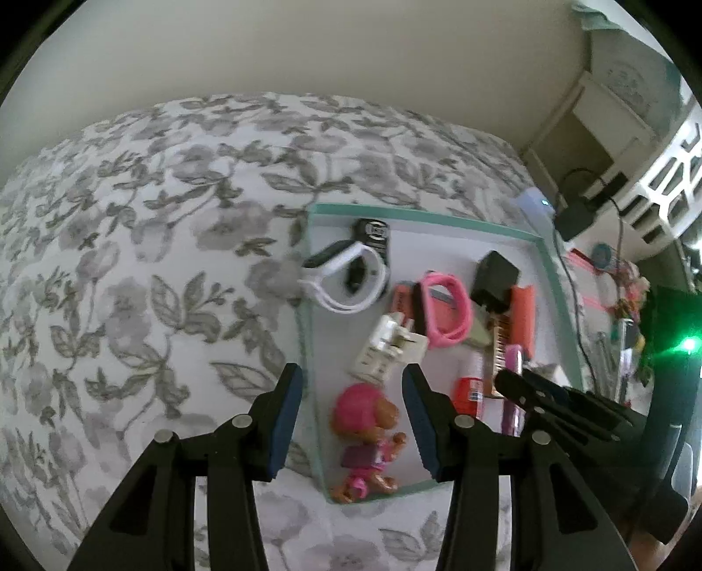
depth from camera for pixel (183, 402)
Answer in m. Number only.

0.166

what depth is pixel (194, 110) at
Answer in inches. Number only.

11.3

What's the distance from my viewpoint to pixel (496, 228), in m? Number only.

0.264

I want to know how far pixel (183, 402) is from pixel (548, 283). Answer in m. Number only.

0.403

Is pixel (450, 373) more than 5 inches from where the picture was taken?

yep

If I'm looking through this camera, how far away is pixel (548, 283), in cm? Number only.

27.2

